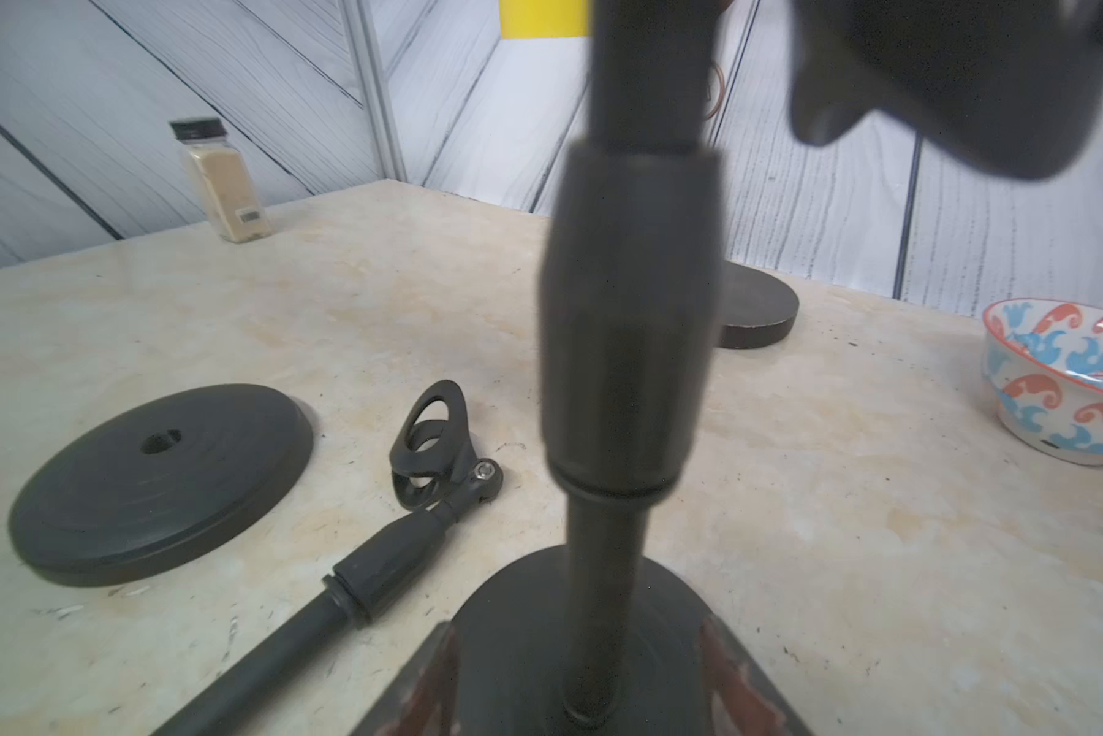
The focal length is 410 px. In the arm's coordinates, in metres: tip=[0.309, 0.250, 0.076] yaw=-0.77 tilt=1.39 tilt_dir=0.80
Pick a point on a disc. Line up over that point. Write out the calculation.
Disc: at (165, 481)
Going straight down, the gripper lands at: (583, 627)
Gap right in the image ≈ -0.188 m
Gap up in the image ≈ 0.079 m
Image right, in the arm's axes = (cos(yaw), sin(yaw)) = (cos(-0.77), sin(-0.77)) = (0.718, -0.696)
Image up, in the arm's axes = (-sin(yaw), cos(yaw)) = (0.696, 0.718)
Move = gap right * image right + gap up * image up = -0.188 * (0.718, -0.696) + 0.079 * (0.696, 0.718) = (-0.080, 0.188) m
New position = tip + move = (0.309, 0.250) + (-0.080, 0.188) = (0.229, 0.438) m
Length of the move = sqrt((-0.080)^2 + 0.188^2) = 0.204 m
Lined up before the move (within 0.02 m)? 0.204 >= 0.02, so no
